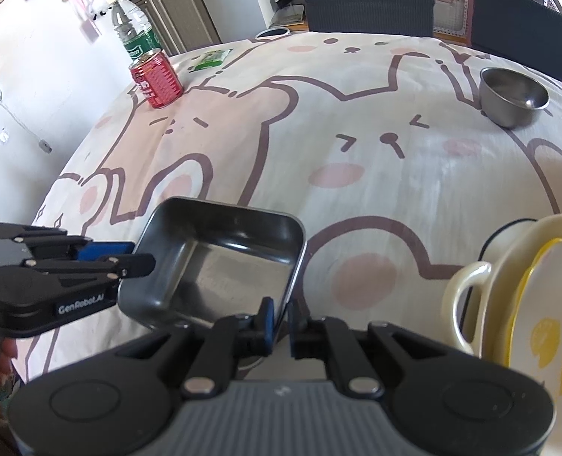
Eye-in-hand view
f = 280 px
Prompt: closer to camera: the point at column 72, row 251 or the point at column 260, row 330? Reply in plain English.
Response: Comparing how far the point at column 72, row 251 and the point at column 260, row 330 are from the camera, the nearer is the point at column 260, row 330.

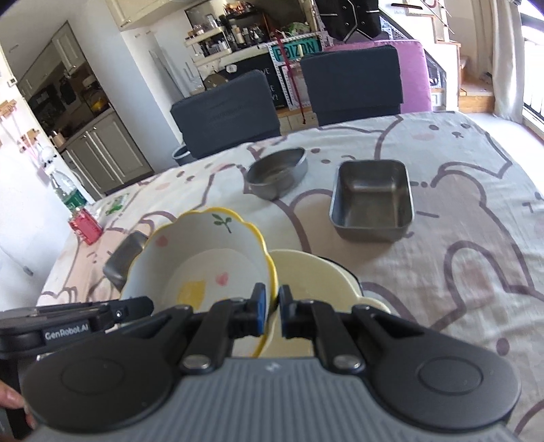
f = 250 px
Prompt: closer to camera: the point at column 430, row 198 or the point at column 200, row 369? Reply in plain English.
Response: Comparing how far the point at column 430, row 198 and the point at column 200, row 369 are from the camera, the nearer is the point at column 200, row 369.

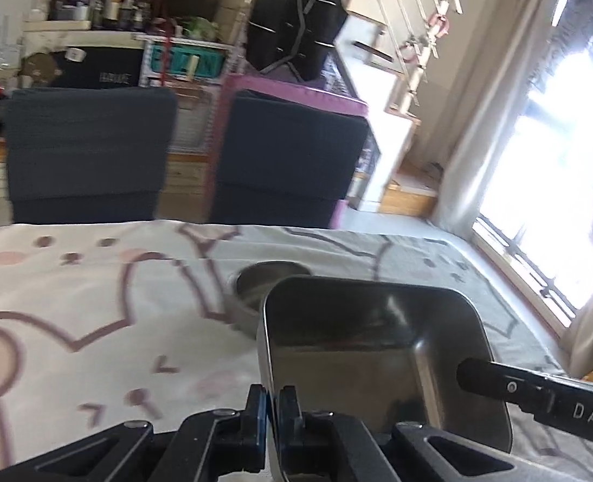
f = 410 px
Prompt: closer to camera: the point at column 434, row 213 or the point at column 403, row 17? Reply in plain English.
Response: Comparing how far the point at column 434, row 213 and the point at column 403, row 17 are from the camera, the nearer is the point at column 403, row 17.

